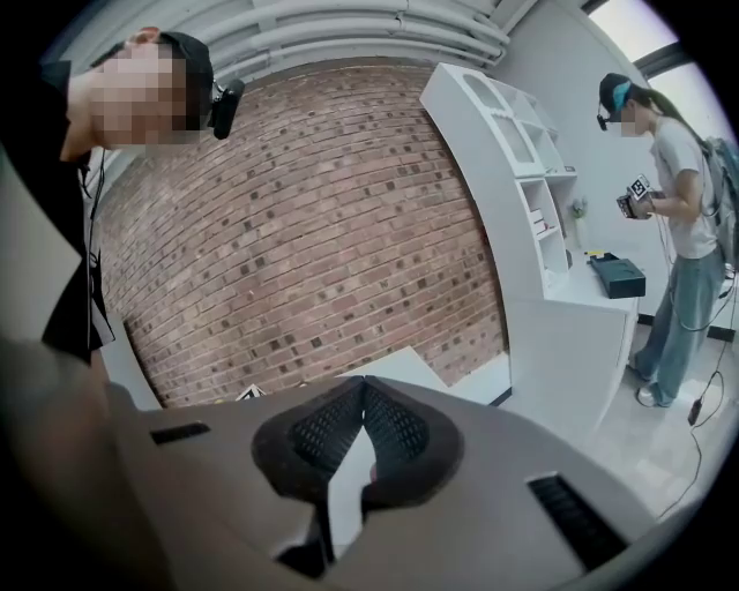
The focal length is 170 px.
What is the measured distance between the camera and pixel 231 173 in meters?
0.605

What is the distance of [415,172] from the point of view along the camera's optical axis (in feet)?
2.410

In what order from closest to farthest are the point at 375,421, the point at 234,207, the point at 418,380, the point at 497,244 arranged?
the point at 375,421, the point at 418,380, the point at 234,207, the point at 497,244

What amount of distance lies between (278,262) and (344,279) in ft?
0.943

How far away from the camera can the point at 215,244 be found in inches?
24.59

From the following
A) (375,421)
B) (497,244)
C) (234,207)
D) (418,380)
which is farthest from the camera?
(497,244)

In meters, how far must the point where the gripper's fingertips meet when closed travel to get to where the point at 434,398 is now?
0.050

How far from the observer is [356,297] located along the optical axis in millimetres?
735

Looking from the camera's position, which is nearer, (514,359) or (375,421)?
(375,421)

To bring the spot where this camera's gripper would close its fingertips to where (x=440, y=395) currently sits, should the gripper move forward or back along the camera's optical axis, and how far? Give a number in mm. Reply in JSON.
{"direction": "back", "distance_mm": 27}

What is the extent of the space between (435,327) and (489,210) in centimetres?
60.9

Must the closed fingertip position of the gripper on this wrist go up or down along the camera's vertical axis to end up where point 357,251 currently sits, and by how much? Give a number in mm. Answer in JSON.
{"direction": "up", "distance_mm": 224}

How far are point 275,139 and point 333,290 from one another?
0.798m

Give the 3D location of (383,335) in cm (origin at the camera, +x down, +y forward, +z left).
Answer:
(19.5, 76.6, -6.9)

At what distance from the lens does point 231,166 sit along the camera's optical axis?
60.0 cm

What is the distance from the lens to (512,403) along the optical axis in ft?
2.885

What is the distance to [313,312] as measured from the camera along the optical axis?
2.340 feet

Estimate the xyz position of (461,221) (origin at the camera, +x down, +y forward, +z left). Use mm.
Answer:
(-357, 787, -468)

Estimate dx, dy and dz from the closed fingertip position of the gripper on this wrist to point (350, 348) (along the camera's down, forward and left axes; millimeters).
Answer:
(196, 641, 73)

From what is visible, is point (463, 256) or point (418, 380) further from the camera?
point (463, 256)

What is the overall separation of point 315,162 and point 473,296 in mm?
1006

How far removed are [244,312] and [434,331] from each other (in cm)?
88.2

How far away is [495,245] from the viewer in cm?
71.7

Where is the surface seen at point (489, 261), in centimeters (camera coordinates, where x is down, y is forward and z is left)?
(-16.4, 83.0, -65.1)

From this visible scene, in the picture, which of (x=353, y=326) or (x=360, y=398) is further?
(x=353, y=326)

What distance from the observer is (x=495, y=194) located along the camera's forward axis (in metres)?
0.599

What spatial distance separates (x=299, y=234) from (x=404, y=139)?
2.359 ft
